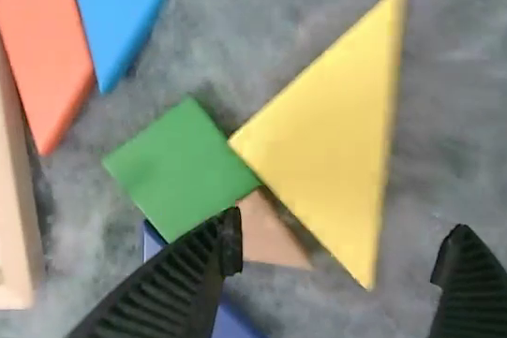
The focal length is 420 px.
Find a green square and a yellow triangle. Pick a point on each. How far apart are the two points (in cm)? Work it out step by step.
Green square: pixel (179, 166), depth: about 13.2 cm
Yellow triangle: pixel (335, 146), depth: about 13.0 cm
Difference in the image plane: about 4.9 cm
Depth difference = 13.2 - 13.0 = 0.2 cm
Distance = sqrt(difference in the image plane^2 + depth difference^2) = sqrt(4.9^2 + 0.2^2) = 4.9 cm
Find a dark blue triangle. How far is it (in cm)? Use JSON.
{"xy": [231, 334], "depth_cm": 14.7}
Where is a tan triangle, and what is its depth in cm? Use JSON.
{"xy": [271, 237], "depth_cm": 13.8}
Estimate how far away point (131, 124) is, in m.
0.138
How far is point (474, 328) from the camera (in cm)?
8.2
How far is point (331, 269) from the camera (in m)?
0.148
